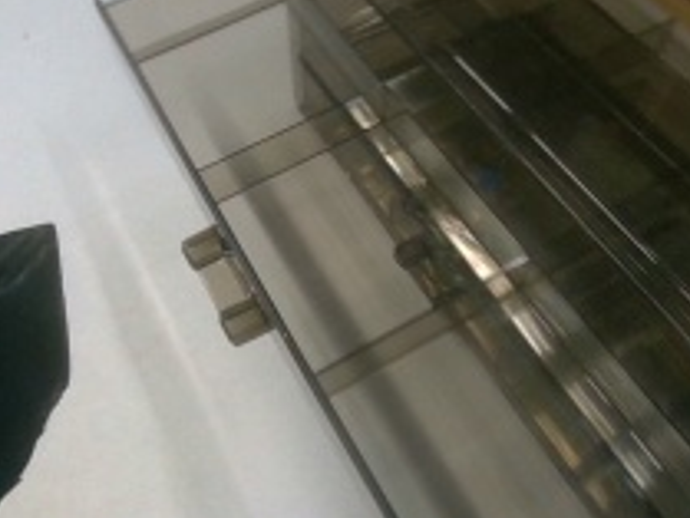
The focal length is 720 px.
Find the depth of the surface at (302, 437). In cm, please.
25.2 centimeters
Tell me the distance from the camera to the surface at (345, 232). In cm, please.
29.6 centimeters
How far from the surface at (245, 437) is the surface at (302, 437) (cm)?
1.9 centimeters
